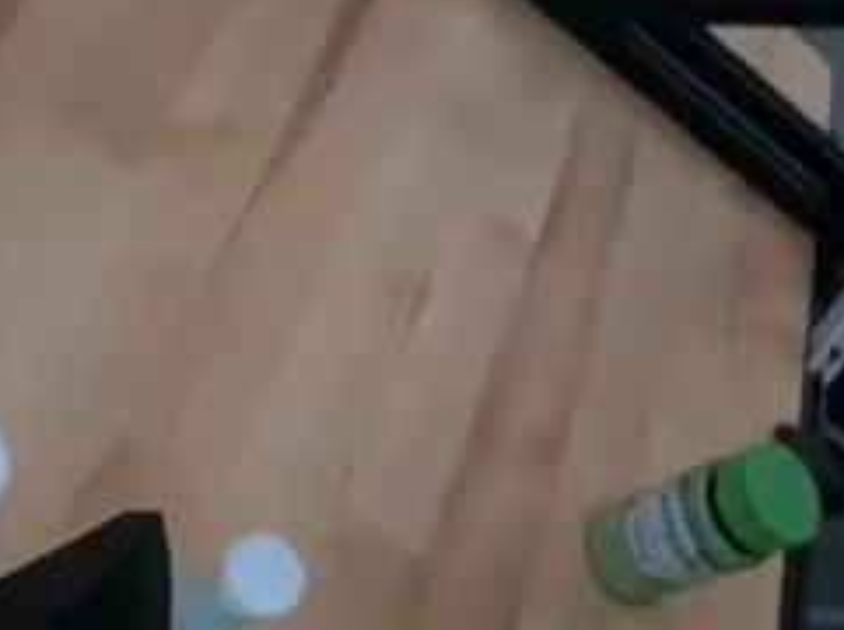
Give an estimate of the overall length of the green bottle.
4.1 inches

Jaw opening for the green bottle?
1.8 inches

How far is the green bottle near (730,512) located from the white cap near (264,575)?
8.0 inches

